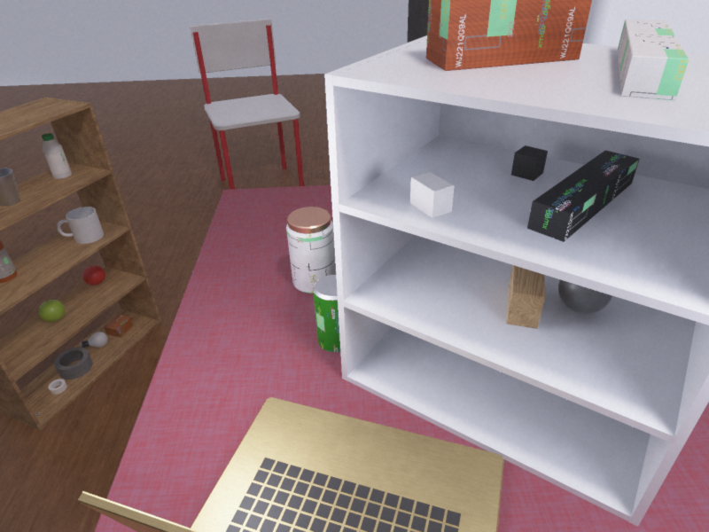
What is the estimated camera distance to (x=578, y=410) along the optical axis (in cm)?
72.8

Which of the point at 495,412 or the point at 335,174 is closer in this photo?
the point at 335,174

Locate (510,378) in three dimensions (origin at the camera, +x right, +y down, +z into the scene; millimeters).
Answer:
(243, 175, 783)

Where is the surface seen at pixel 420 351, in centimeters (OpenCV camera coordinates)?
(11.0, 14.3, 83.6)

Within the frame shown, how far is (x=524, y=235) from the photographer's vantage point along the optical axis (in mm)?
549

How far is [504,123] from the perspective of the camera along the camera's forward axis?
2.408ft

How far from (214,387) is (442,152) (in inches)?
20.02

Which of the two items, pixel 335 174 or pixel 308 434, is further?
pixel 308 434

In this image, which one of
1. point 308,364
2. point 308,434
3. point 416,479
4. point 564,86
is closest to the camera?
point 564,86

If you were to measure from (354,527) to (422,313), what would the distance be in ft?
0.906

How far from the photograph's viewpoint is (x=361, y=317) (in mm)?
771

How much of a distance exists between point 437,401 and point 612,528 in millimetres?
263

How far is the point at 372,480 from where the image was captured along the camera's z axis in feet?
2.117

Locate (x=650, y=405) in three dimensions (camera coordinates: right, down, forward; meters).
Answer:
(0.322, 0.152, 0.544)

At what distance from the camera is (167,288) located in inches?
83.86

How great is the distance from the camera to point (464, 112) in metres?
0.760

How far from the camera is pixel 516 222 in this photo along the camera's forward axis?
0.571 metres

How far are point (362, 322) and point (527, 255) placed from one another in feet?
1.072

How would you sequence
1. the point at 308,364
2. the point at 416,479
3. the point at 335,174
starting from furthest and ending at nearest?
the point at 308,364, the point at 416,479, the point at 335,174

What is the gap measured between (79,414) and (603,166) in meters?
1.646

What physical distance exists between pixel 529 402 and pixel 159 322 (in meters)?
1.576

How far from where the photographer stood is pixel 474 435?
27.48 inches
